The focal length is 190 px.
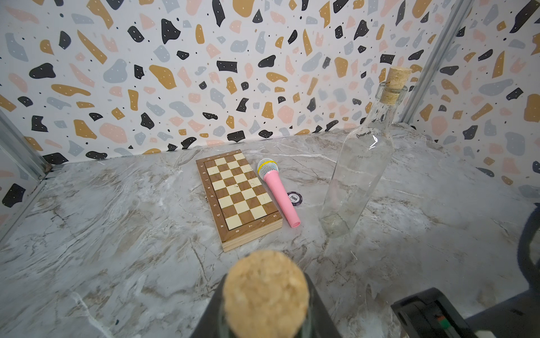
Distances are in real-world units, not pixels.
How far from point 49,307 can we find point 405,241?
1.989 ft

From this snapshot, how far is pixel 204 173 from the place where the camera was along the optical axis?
0.443 meters

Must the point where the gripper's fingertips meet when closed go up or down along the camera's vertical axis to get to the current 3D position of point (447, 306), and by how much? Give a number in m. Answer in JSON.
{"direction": "down", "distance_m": 0.025}

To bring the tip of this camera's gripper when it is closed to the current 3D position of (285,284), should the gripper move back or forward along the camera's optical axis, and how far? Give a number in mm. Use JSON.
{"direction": "back", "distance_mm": 24}

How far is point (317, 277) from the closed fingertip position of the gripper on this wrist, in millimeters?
263

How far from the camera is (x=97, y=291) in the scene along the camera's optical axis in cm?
29.5

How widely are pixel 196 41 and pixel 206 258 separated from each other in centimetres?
44.9

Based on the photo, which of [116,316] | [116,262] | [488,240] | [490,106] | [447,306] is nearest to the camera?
[447,306]

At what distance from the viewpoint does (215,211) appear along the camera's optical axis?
1.210 ft

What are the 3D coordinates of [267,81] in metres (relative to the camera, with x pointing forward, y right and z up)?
(0.538, 0.002, 0.252)

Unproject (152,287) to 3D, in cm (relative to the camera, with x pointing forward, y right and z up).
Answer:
(30.1, -18.2, -16.6)

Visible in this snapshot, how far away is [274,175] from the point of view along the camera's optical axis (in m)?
0.434

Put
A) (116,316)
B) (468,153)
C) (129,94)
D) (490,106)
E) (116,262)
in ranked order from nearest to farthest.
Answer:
(116,316)
(116,262)
(129,94)
(490,106)
(468,153)

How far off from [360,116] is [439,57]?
0.917 ft

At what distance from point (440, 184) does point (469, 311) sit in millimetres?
299

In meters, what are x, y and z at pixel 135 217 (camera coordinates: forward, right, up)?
(0.391, -0.272, -0.080)

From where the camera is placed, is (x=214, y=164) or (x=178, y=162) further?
(x=178, y=162)

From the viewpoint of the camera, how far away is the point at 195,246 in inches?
13.78

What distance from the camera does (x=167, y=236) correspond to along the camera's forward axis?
0.363m

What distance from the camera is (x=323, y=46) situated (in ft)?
1.706

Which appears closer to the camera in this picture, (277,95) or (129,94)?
(129,94)

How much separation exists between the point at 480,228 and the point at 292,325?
1.831 feet

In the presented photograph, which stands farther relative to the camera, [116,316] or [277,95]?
[277,95]

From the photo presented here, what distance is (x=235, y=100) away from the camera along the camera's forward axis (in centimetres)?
54.7

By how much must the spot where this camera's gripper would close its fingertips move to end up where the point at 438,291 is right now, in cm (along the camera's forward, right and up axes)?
(2.7, 11.2, -2.0)

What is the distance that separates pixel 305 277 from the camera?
77 millimetres

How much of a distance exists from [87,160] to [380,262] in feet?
2.514
